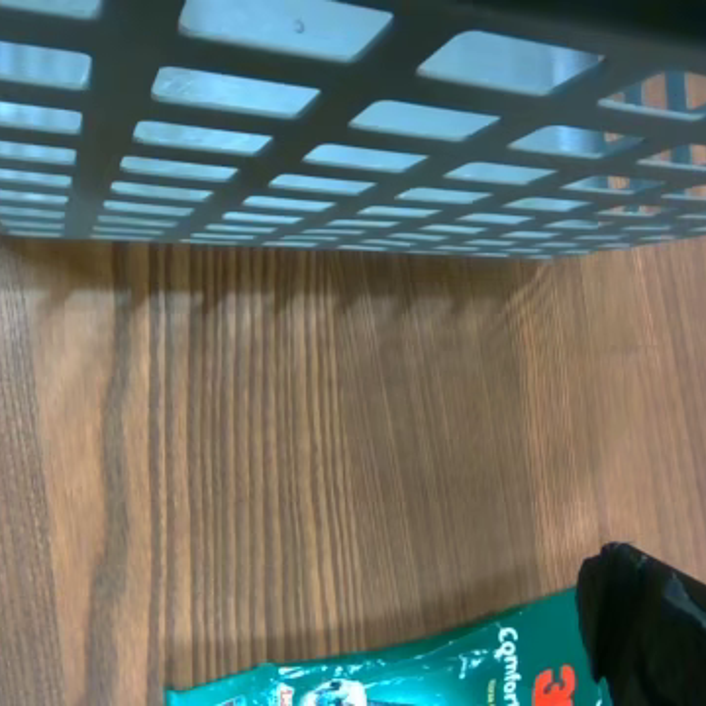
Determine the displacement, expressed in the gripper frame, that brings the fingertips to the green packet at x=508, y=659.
right by 12.2cm, then down by 23.0cm, then forward by 16.7cm
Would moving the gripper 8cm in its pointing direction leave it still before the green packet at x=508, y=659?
yes
